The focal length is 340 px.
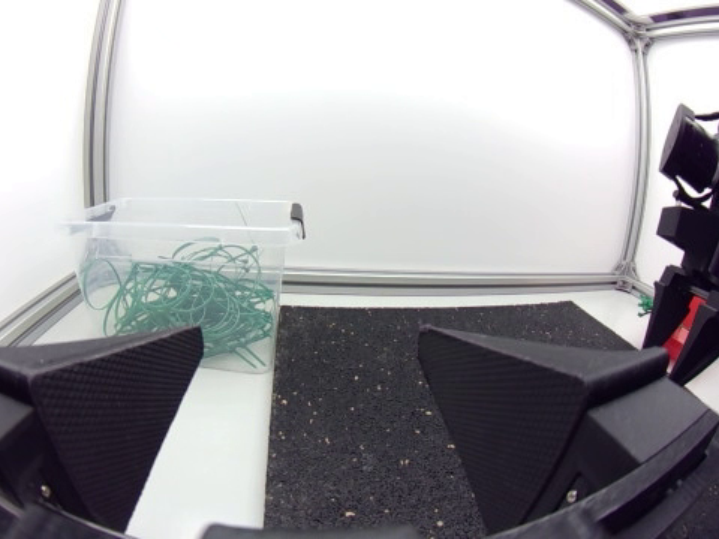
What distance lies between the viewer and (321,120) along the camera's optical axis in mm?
553

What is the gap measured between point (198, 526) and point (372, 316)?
0.387 meters

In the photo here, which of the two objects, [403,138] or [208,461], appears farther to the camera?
[403,138]

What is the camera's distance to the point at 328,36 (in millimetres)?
499

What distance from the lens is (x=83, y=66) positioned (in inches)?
14.12

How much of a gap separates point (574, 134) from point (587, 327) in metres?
0.452

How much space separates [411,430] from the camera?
0.968ft

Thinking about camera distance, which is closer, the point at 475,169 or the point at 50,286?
the point at 50,286

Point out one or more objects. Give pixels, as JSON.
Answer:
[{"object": "transparent bin", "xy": [181, 277]}]

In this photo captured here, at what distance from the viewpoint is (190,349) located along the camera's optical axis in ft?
0.264

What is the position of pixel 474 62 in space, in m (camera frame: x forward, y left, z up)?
(0.561, -0.245, 0.403)

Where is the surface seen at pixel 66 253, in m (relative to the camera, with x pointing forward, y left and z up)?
(0.419, 0.493, 0.017)

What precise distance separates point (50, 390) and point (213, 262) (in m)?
0.287

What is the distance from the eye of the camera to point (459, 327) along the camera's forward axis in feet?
1.664

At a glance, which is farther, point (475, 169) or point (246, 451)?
point (475, 169)

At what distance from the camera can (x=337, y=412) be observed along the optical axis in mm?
310

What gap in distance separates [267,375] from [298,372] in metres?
0.039

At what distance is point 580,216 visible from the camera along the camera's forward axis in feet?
2.405
